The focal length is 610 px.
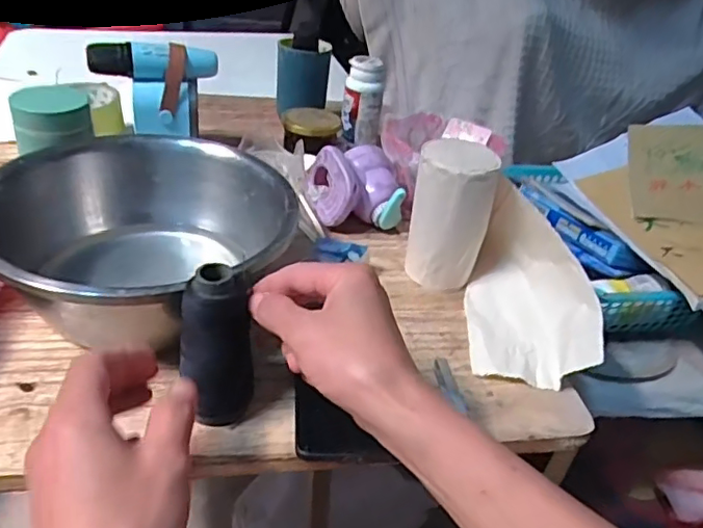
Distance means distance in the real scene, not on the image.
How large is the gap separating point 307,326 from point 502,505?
12.8cm

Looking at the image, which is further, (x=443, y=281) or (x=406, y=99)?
(x=406, y=99)

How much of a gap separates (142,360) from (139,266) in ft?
0.667

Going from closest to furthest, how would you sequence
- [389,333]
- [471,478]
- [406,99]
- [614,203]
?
[471,478] → [389,333] → [614,203] → [406,99]

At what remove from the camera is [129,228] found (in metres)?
0.496

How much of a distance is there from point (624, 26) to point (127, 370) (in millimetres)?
977

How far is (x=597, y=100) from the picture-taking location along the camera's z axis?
1.004m

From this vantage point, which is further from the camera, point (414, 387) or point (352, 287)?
point (352, 287)

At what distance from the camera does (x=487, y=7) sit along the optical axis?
878mm

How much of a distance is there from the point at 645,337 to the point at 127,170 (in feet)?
1.958

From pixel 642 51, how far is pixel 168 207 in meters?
0.859

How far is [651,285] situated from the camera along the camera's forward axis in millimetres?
672

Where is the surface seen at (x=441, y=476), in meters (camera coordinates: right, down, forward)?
(0.042, 0.098, 0.280)

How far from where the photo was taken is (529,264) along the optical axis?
55.6 centimetres

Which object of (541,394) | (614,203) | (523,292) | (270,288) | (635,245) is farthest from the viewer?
(614,203)

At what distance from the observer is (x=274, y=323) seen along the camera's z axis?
0.337 m

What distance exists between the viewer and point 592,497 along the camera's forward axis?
0.916 m

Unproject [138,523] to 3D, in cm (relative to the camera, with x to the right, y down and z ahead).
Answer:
(-8.0, 9.8, 22.8)

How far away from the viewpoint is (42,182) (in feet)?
1.429

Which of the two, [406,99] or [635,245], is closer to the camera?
[635,245]

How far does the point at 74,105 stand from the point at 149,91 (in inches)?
4.97

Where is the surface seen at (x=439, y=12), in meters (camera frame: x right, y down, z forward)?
(0.133, -0.381, 0.921)

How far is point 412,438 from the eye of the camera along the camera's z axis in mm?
285
